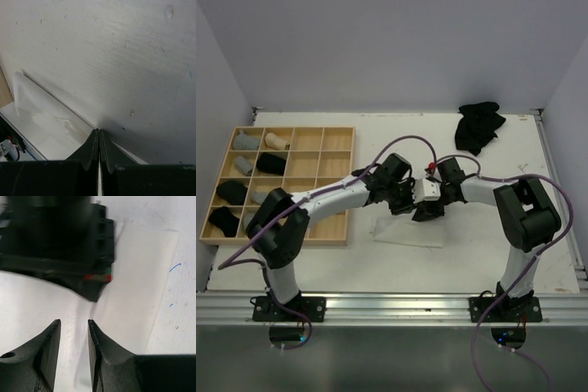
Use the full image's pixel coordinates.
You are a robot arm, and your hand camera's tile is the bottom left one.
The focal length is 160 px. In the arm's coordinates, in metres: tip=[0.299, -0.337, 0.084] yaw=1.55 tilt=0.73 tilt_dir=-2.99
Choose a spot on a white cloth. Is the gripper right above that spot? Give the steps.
White cloth: pixel (142, 277)
Where the gripper would land: (84, 306)
Offset right in the picture: about 0.075 m
Offset up in the picture: about 0.041 m
Picture right, in the arm's axes = (cos(yaw), sin(yaw)) = (cos(1.55), sin(1.55)) = (0.021, 1.000)
Picture up, in the arm's axes = (-sin(yaw), cos(yaw)) = (-1.000, 0.021)
Move = offset right * picture right + offset up * picture up = 0.075 * (0.021, 1.000) + 0.041 * (-1.000, 0.021) = (-0.039, 0.076) m
New position = tip + move = (0.299, -0.337) + (-0.039, 0.076) = (0.260, -0.261) m
Length of the move = sqrt((-0.039)^2 + 0.076^2) = 0.085 m
Lined up (within 0.02 m)? 0.085 >= 0.02, so no
